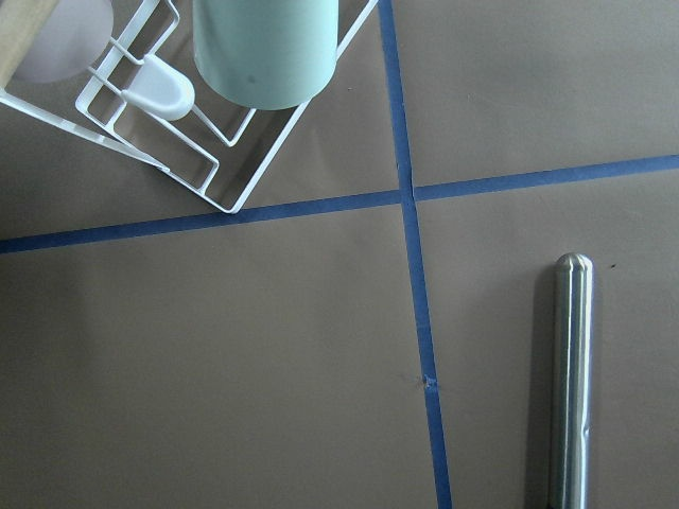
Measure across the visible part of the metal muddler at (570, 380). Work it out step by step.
Real size ≈ 2.3 cm
Edge pixels: (554, 380), (590, 382)
Size in the image = √((590 − 554)² + (382 − 380)²) = 36 px
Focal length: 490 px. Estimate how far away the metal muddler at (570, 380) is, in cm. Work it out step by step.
Depth = focal length × real size / size in the image = 490 × 2.3 / 36 = 31.3 cm
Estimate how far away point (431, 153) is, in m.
0.34
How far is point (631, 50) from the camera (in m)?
0.34
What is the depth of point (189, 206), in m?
0.35
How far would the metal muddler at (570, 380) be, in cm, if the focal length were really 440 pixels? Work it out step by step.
Depth = focal length × real size / size in the image = 440 × 2.3 / 36 = 28.1 cm
